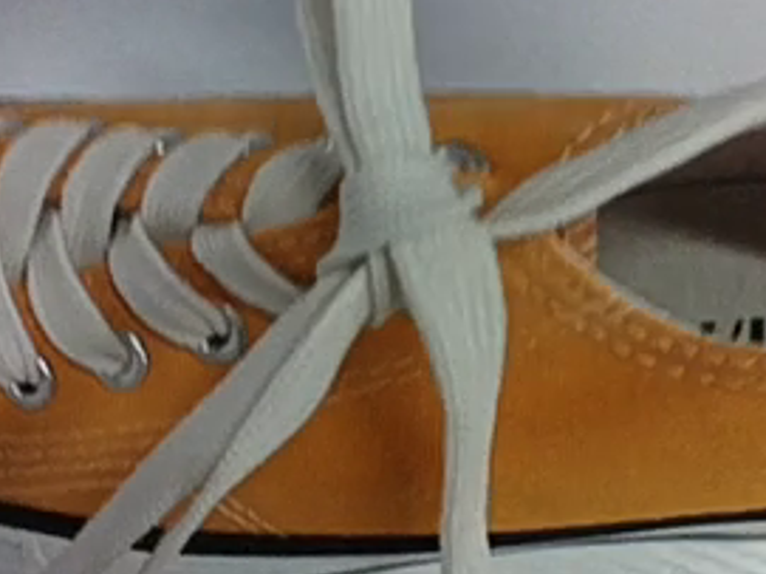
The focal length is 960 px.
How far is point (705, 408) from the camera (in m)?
0.128
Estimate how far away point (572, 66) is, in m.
0.207
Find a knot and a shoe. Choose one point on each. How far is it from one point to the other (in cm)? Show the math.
Knot: pixel (397, 199), depth ≈ 10.9 cm
Shoe: pixel (628, 369), depth ≈ 12.8 cm
Gap in the image plane ≈ 3.7 cm
Depth gap = 12.8 − 10.9 = 1.9 cm
Distance = √(gap in the image plane² + depth gap²) = √(3.7² + 1.9²) = 4.2 cm
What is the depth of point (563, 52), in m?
0.208
